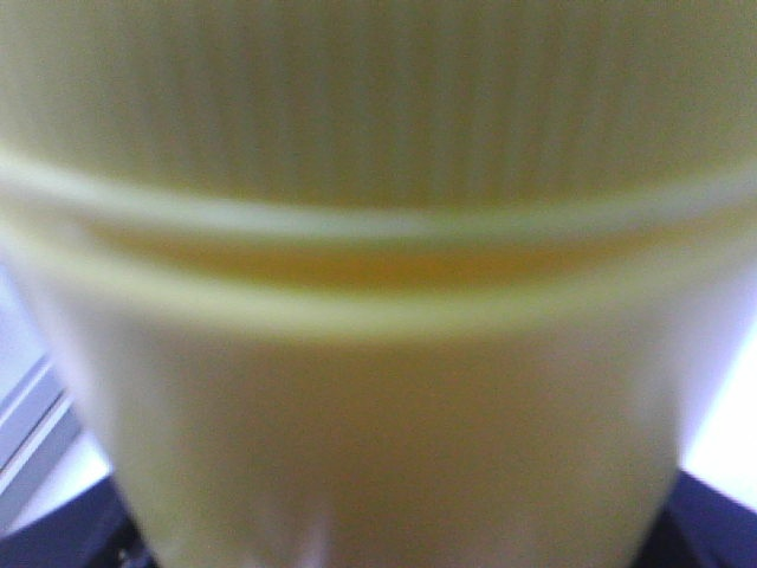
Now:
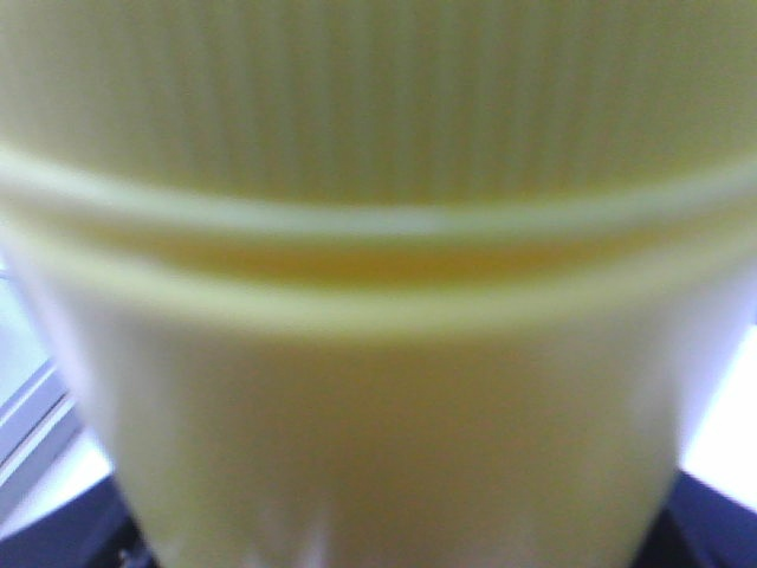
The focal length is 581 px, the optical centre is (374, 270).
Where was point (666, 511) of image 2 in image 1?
on the gripper
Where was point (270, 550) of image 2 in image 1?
on the gripper
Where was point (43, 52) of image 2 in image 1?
out of view
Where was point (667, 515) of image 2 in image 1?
on the gripper
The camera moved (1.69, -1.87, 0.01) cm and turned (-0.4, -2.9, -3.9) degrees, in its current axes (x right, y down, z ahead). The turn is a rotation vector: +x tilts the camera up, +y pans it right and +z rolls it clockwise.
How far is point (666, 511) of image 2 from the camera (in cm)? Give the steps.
In image 1: it moves with the camera, so can't triangulate
Depth by eye ≈ 6.2 cm
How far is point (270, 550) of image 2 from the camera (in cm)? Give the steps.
In image 1: it moves with the camera, so can't triangulate
Depth by eye ≈ 6.9 cm
